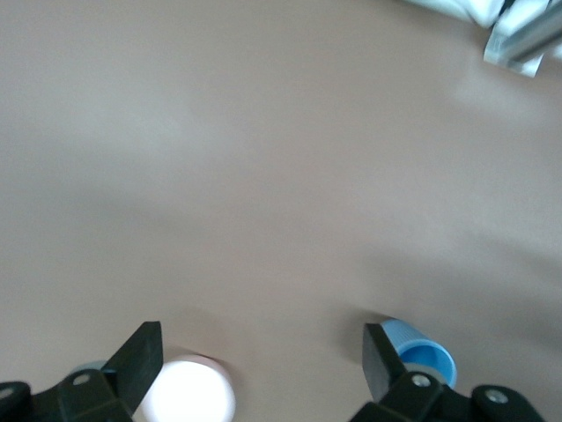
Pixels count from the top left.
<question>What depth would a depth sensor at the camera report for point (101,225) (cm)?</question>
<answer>50.9 centimetres</answer>
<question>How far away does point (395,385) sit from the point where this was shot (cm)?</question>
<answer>10.8 centimetres</answer>
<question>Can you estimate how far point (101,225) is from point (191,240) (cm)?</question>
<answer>13.7 centimetres</answer>
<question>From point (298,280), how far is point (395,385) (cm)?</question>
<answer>39.9 centimetres</answer>
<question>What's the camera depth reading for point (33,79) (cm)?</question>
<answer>49.8 centimetres</answer>
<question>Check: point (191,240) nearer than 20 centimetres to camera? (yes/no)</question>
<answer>no</answer>
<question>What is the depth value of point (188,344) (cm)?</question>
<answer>51.7 centimetres</answer>
